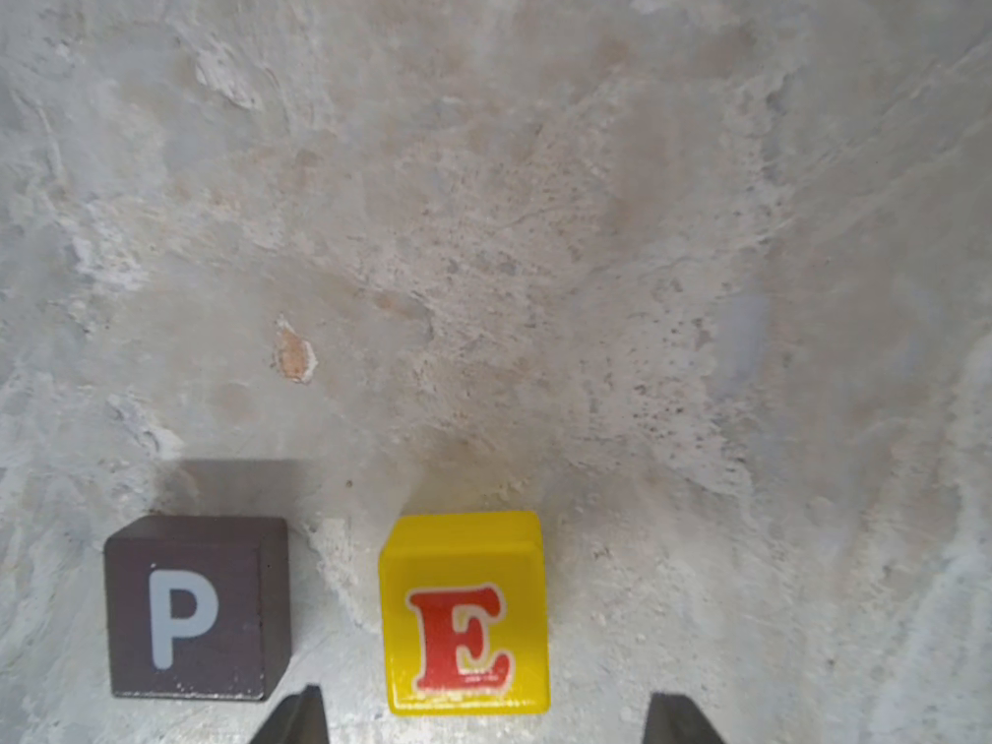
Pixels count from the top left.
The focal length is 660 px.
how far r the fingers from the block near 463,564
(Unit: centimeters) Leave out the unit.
2.7

